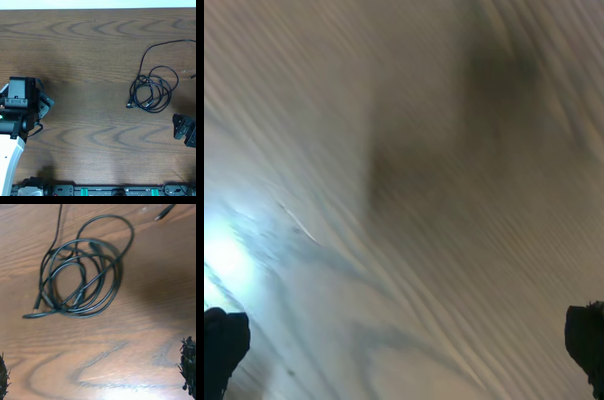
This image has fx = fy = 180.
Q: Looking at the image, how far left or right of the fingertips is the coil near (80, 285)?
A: Left by 1.4 centimetres
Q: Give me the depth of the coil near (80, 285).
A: 32.8 centimetres
